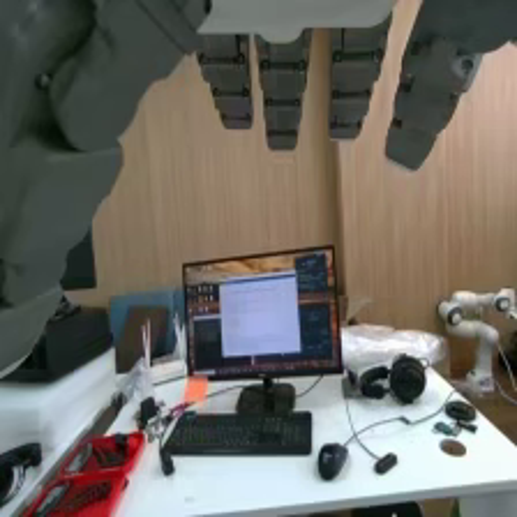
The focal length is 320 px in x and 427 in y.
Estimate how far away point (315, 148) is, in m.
2.68
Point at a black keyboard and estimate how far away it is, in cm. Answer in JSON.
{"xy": [195, 435], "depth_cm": 95.7}
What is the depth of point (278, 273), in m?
1.07
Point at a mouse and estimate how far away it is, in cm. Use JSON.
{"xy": [333, 455], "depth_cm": 77.8}
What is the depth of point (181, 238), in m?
2.73
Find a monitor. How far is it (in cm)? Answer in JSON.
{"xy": [268, 319], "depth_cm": 107.4}
